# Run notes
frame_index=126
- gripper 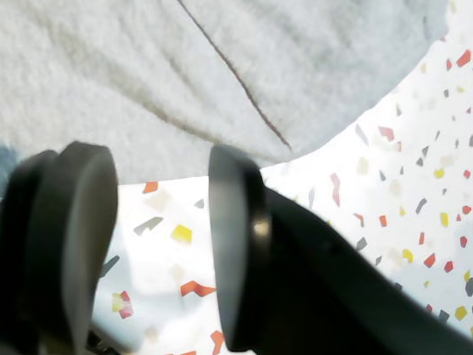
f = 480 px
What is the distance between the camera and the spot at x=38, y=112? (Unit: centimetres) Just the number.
20.1
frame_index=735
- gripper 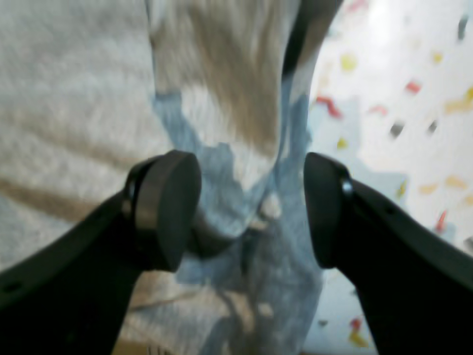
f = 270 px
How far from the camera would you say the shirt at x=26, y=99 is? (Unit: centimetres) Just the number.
17.8
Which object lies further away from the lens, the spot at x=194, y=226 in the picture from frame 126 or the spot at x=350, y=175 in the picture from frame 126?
spot at x=350, y=175 in the picture from frame 126
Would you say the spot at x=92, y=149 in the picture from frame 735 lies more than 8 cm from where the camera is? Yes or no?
Yes
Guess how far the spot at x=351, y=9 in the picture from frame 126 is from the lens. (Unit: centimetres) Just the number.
32.8
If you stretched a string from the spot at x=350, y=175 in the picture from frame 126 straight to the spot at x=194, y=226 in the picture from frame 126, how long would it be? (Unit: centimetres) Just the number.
12.4
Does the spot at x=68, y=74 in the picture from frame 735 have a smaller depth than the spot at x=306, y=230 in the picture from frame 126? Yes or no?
No
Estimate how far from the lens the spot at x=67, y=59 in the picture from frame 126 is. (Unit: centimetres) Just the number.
21.0
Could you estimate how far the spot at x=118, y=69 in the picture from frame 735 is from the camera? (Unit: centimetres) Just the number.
18.0
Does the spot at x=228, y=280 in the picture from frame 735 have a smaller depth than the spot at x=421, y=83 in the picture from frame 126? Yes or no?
Yes
